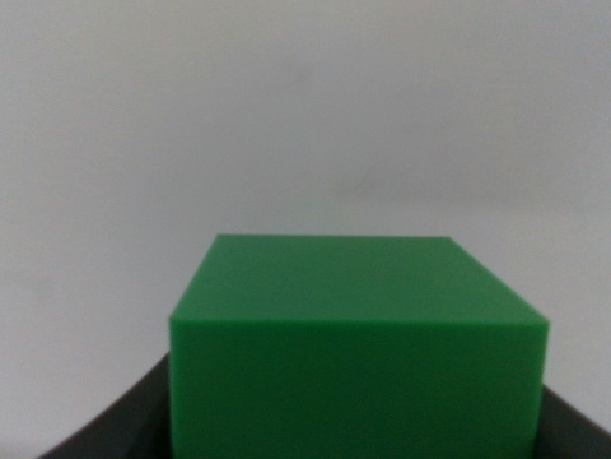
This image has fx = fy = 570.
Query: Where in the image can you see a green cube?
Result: (354, 344)
